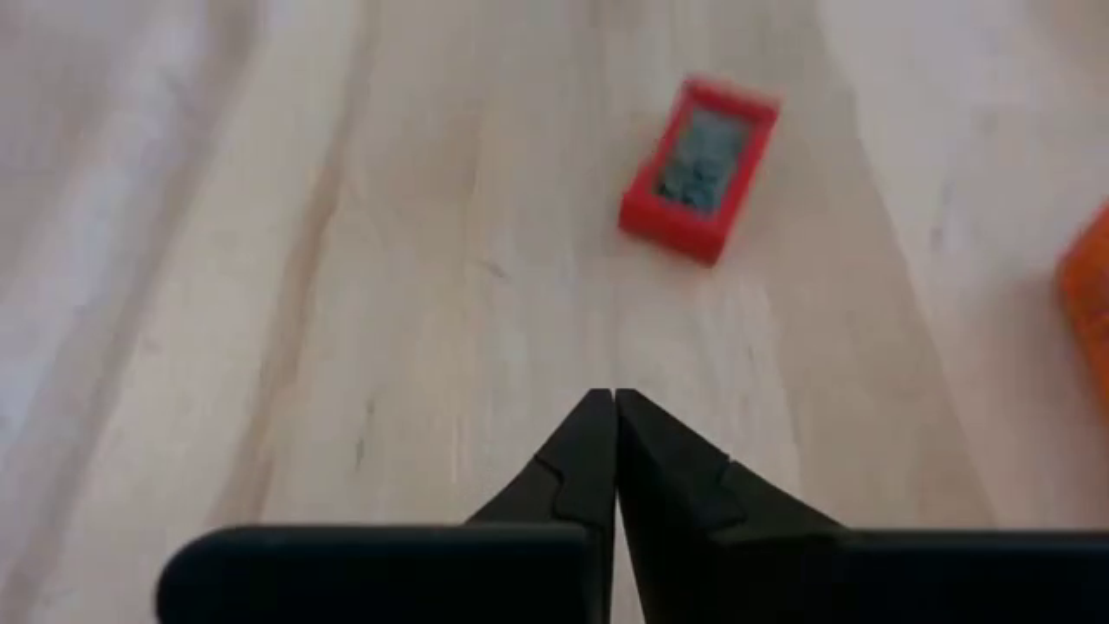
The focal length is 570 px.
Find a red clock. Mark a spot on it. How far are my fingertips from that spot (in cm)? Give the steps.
Where the fingertips would meet: pixel (609, 410), depth ≈ 10.9 cm
Red clock: pixel (683, 198), depth ≈ 18.4 cm
Ahead = object depth - fingertip depth = 18.4 - 10.9 = 7.5 cm
Right of the fingertips ≈ 3.2 cm
Down from the fingertips ≈ -5.6 cm
Total distance = √(ahead² + right² + down²) = √(7.5² + 3.2² + (-5.6)²) = 9.9 cm
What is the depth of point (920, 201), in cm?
20.7
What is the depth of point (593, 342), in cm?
18.2
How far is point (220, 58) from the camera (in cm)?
22.3
